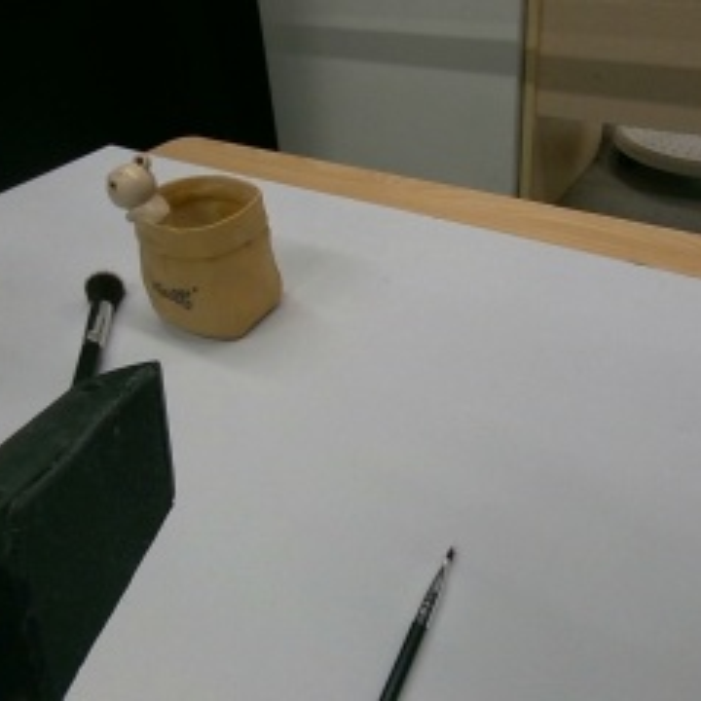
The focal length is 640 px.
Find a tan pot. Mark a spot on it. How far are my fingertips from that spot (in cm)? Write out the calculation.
Where the fingertips would meet: pixel (437, 386), depth ≈ 11.2 cm
Tan pot: pixel (205, 252), depth ≈ 35.0 cm
Ahead = object depth - fingertip depth = 35.0 - 11.2 = 23.8 cm
Right of the fingertips ≈ -10.9 cm
Down from the fingertips ≈ -6.0 cm
Distance = sqrt(ahead^2 + right^2 + down^2) = sqrt(23.8^2 + (-10.9)^2 + (-6.0)^2) = 26.9 cm
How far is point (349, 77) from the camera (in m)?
1.575
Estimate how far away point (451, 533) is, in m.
0.268
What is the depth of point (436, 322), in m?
0.385
